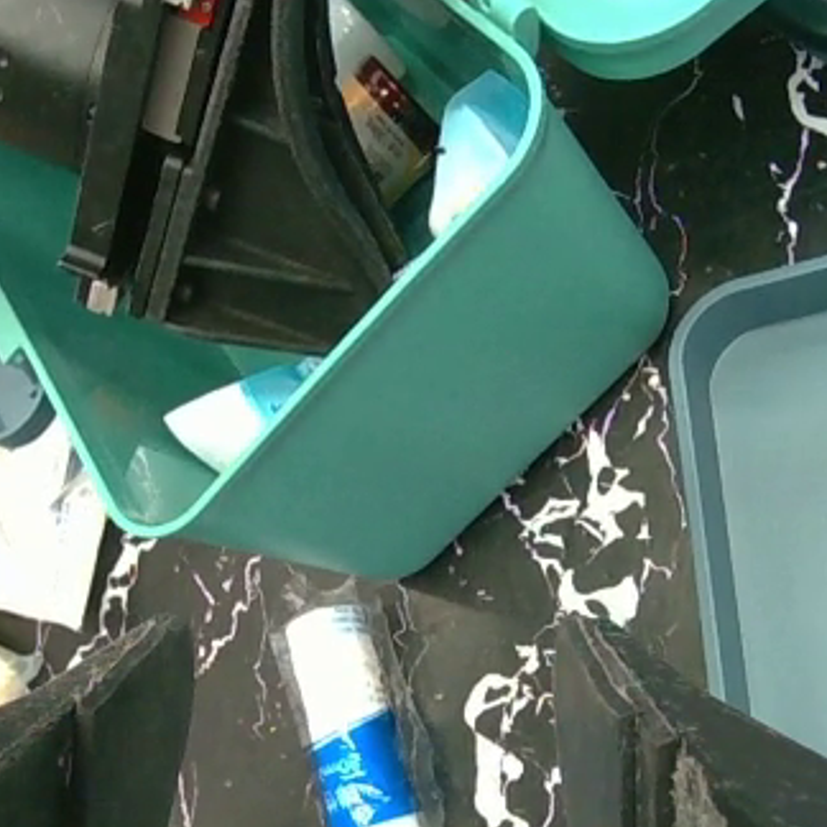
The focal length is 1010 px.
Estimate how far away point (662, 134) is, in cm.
34.7
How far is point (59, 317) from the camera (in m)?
0.326
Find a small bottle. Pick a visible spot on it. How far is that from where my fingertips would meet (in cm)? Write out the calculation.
Where the fingertips would meet: at (370, 635), depth ≈ 14.9 cm
Small bottle: at (368, 800), depth ≈ 32.7 cm
Forward = object depth − fingertip depth = 32.7 − 14.9 = 17.8 cm
Right of the fingertips ≈ -1.0 cm
Down from the fingertips ≈ 7.4 cm
Total distance = √(forward² + right² + down²) = √(17.8² + (-1.0)² + 7.4²) = 19.3 cm
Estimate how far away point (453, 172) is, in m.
0.279
